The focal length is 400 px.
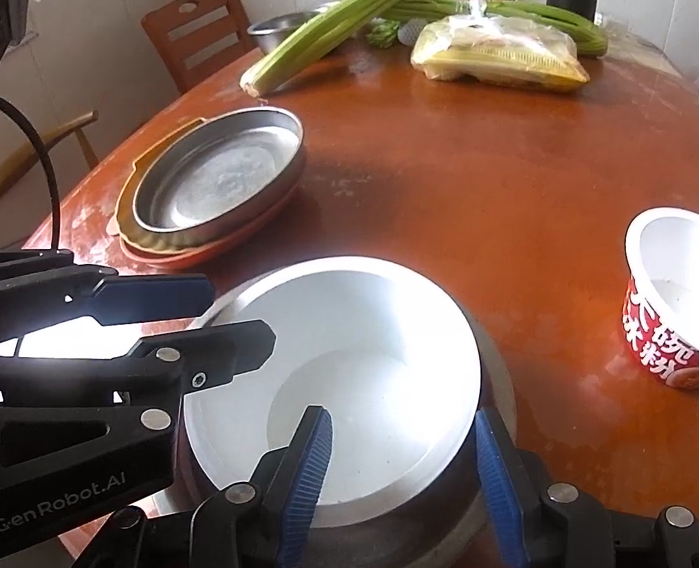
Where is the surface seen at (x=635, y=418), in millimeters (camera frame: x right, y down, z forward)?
(140, 66, 152)

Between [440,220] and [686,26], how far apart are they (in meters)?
1.247

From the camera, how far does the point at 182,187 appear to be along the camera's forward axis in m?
0.297

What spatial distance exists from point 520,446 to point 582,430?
3.3 centimetres

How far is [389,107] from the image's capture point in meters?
0.395

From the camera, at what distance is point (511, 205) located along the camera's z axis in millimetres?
267

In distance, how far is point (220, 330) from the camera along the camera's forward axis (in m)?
0.125

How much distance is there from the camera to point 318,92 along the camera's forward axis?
0.449 meters

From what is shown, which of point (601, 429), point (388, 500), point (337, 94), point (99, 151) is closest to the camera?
point (388, 500)

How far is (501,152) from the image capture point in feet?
1.036

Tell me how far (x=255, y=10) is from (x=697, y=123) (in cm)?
134.7

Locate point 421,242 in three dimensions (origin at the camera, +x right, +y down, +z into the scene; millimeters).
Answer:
(46, -26, 251)

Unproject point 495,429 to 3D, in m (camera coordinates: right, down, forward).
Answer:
(0.038, 0.039, 0.096)

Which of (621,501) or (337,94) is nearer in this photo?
(621,501)

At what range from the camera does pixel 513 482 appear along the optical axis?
0.074m

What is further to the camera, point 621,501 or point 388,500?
point 621,501

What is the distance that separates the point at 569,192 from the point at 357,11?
39.6cm

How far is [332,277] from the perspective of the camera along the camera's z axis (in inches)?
6.52

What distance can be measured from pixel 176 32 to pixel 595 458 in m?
1.394

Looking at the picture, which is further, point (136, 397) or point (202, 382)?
point (202, 382)

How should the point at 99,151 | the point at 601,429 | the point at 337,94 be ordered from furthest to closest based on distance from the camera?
the point at 99,151
the point at 337,94
the point at 601,429

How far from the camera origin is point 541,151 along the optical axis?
31.3 centimetres

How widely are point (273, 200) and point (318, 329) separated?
107 mm
